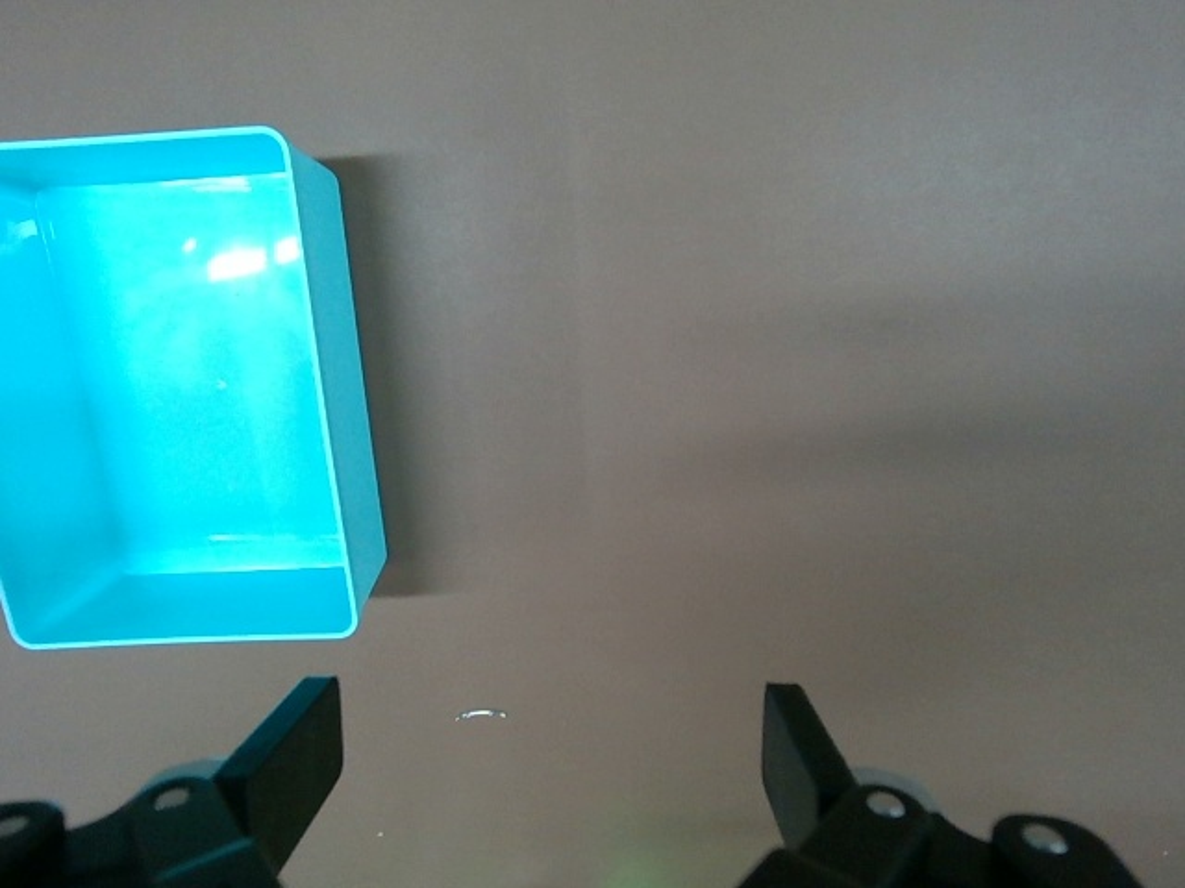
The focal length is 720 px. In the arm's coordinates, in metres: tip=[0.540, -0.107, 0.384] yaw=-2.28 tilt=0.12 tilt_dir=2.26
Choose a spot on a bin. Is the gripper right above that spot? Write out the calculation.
Bin: at (350, 446)
Going straight down, the gripper lands at: (595, 429)
Gap right in the image ≈ -0.172 m
Gap up in the image ≈ -0.001 m
Image right, in the arm's axes = (cos(yaw), sin(yaw)) = (cos(-2.28), sin(-2.28)) = (-0.651, -0.759)
Image up, in the arm's axes = (-sin(yaw), cos(yaw)) = (0.759, -0.651)
Move = gap right * image right + gap up * image up = -0.172 * (-0.651, -0.759) + (-0.001) * (0.759, -0.651) = (0.111, 0.131) m
Target = tip + move = (0.540, -0.107) + (0.111, 0.131) = (0.651, 0.024) m
Length of the move = sqrt(0.111^2 + 0.131^2) = 0.172 m
Lined up (within 0.02 m)? 0.172 >= 0.02, so no
